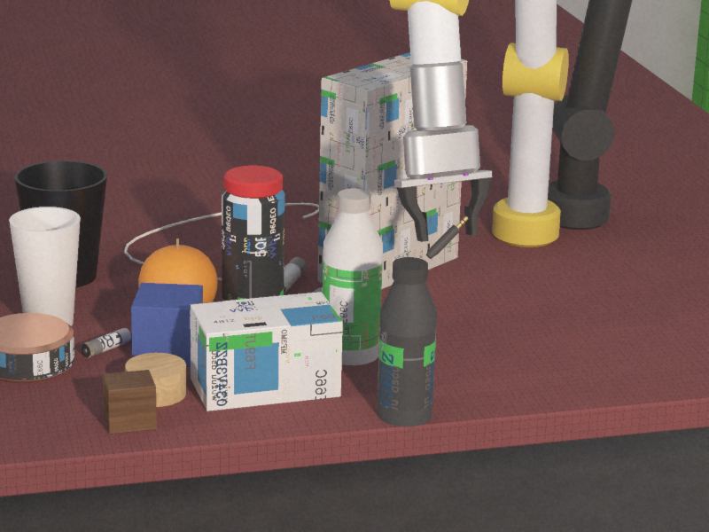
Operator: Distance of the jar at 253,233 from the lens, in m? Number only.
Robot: 1.79
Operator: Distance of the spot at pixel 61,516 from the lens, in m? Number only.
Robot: 2.97
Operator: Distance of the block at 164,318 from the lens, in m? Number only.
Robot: 1.71
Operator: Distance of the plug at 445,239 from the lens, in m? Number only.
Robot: 1.63
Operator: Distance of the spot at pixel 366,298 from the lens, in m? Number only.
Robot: 1.72
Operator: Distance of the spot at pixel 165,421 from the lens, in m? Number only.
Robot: 1.62
